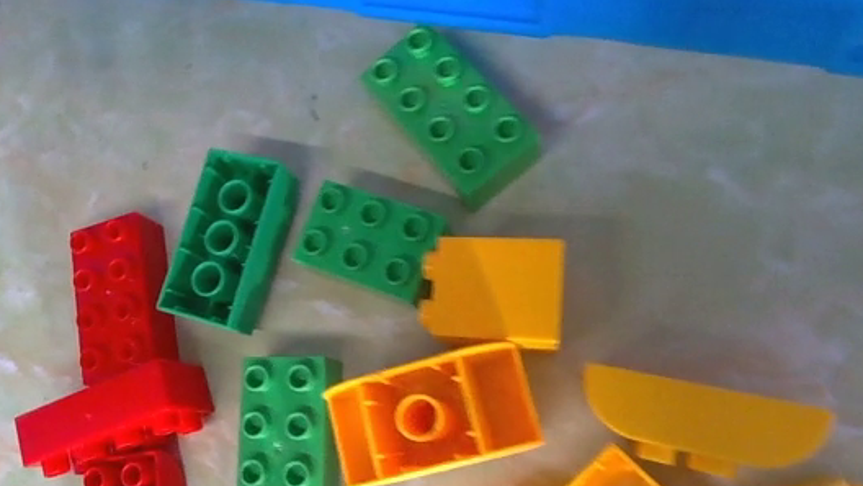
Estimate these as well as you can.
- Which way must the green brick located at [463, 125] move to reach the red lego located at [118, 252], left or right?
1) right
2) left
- 2
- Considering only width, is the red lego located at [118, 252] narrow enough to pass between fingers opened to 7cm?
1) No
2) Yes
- 2
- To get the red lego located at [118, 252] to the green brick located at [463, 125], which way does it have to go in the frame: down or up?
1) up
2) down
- 1
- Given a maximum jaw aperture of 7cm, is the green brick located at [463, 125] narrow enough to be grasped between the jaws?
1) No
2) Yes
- 2
